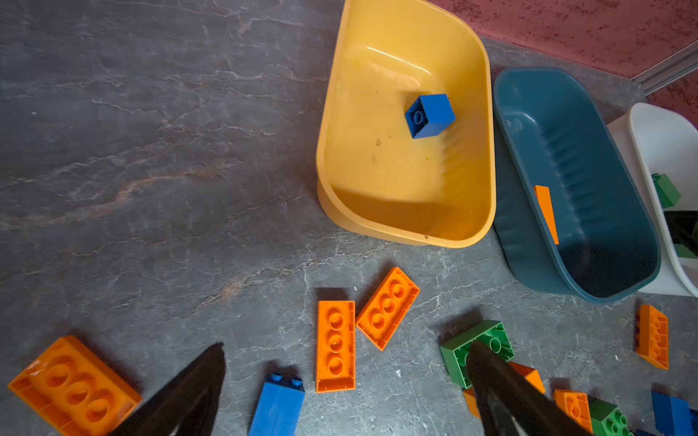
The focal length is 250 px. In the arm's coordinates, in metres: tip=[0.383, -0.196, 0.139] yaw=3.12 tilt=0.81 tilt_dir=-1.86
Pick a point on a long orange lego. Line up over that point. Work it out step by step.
Long orange lego: at (384, 312)
Spot straight below the gripper: (303, 325)
Error right in the image ≈ 0.071 m
Error up in the image ≈ 0.010 m
Image right, in the arm's axes = (cos(yaw), sin(yaw)) = (cos(3.12), sin(3.12)) = (-1.000, 0.022)
Image up, in the arm's axes = (-sin(yaw), cos(yaw)) = (-0.022, -1.000)
Move = error right * image right + error up * image up = 0.071 * (-1.000, 0.022) + 0.010 * (-0.022, -1.000) = (-0.071, -0.008) m
Goal = tip + move = (0.383, -0.196) + (-0.071, -0.008) = (0.312, -0.204) m
Distance to move = sqrt((-0.071)^2 + (-0.008)^2) = 0.071 m
Lined up to begin with (within 0.02 m)? 0.071 >= 0.02, so no
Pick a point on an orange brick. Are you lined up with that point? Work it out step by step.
Orange brick: at (335, 365)
Spot straight below the gripper: (303, 325)
Error right in the image ≈ 0.027 m
Error up in the image ≈ -0.028 m
Image right, in the arm's axes = (cos(yaw), sin(yaw)) = (cos(3.12), sin(3.12)) = (-1.000, 0.022)
Image up, in the arm's axes = (-sin(yaw), cos(yaw)) = (-0.022, -1.000)
Move = error right * image right + error up * image up = 0.027 * (-1.000, 0.022) + (-0.028) * (-0.022, -1.000) = (-0.026, 0.029) m
Goal = tip + move = (0.383, -0.196) + (-0.026, 0.029) = (0.357, -0.167) m
Distance to move = sqrt((-0.026)^2 + 0.029^2) = 0.039 m
Lined up (within 0.02 m)? 0.039 >= 0.02, so no
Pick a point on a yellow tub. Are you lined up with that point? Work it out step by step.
Yellow tub: at (405, 189)
Spot straight below the gripper: (303, 325)
Error right in the image ≈ 0.104 m
Error up in the image ≈ 0.127 m
Image right, in the arm's axes = (cos(yaw), sin(yaw)) = (cos(3.12), sin(3.12)) = (-1.000, 0.022)
Image up, in the arm's axes = (-sin(yaw), cos(yaw)) = (-0.022, -1.000)
Move = error right * image right + error up * image up = 0.104 * (-1.000, 0.022) + 0.127 * (-0.022, -1.000) = (-0.107, -0.125) m
Goal = tip + move = (0.383, -0.196) + (-0.107, -0.125) = (0.276, -0.321) m
Distance to move = sqrt((-0.107)^2 + (-0.125)^2) = 0.165 m
Lined up (within 0.02 m)? 0.165 >= 0.02, so no
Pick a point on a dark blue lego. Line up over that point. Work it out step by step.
Dark blue lego: at (280, 404)
Spot straight below the gripper: (303, 325)
Error right in the image ≈ -0.017 m
Error up in the image ≈ -0.049 m
Image right, in the arm's axes = (cos(yaw), sin(yaw)) = (cos(3.12), sin(3.12)) = (-1.000, 0.022)
Image up, in the arm's axes = (-sin(yaw), cos(yaw)) = (-0.022, -1.000)
Move = error right * image right + error up * image up = -0.017 * (-1.000, 0.022) + (-0.049) * (-0.022, -1.000) = (0.018, 0.049) m
Goal = tip + move = (0.383, -0.196) + (0.018, 0.049) = (0.401, -0.147) m
Distance to move = sqrt(0.018^2 + 0.049^2) = 0.052 m
Lined up to begin with (within 0.02 m)? 0.052 >= 0.02, so no
